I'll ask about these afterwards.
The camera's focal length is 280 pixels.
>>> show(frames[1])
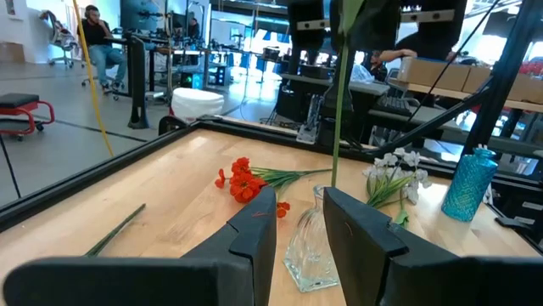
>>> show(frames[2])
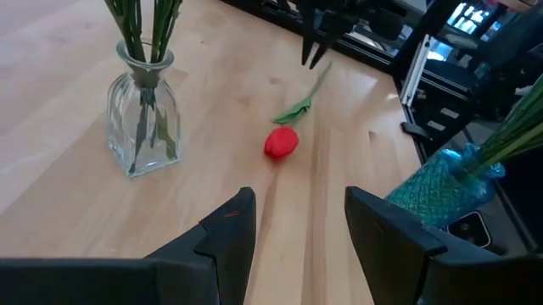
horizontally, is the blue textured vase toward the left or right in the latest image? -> right
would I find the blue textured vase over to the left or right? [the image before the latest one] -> right
